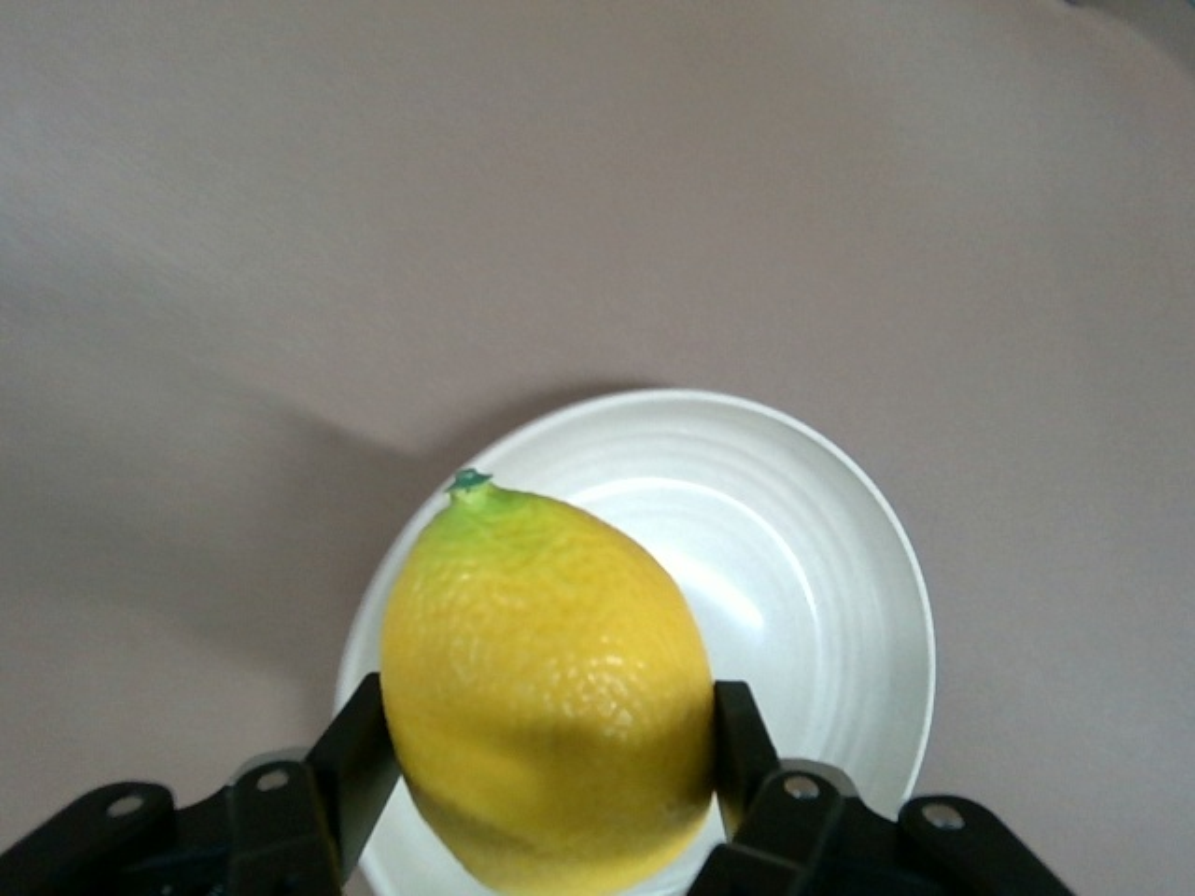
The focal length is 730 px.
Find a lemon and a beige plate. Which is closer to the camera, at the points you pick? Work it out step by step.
Lemon: at (553, 689), depth ≈ 11.9 cm
Beige plate: at (843, 562), depth ≈ 28.4 cm
Comparison: 11.9 < 28.4
Answer: lemon
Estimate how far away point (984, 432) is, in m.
0.31
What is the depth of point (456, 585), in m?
0.13
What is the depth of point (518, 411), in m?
0.24
